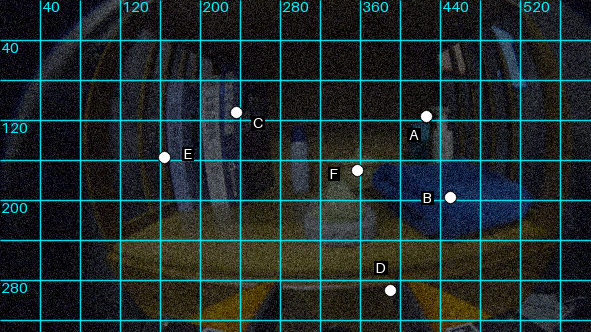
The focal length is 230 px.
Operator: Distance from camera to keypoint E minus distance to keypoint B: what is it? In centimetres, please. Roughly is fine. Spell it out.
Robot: Sixteen centimetres
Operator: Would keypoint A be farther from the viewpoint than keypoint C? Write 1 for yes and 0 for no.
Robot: 1
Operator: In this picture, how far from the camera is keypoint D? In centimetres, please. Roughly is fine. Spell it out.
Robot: Thirteen centimetres
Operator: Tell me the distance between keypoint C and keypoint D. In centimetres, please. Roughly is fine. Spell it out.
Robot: Thirty-four centimetres
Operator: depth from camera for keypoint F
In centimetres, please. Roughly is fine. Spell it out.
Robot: Thirty-seven centimetres
